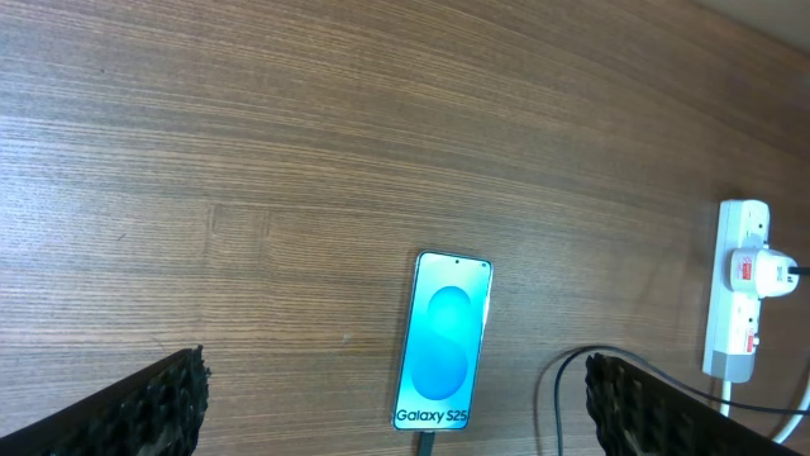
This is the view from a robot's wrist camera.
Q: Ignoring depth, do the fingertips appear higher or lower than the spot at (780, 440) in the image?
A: higher
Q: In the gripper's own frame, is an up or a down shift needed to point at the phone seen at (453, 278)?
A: down
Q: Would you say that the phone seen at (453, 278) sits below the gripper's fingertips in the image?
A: no
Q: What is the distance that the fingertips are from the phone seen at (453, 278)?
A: 25.1cm
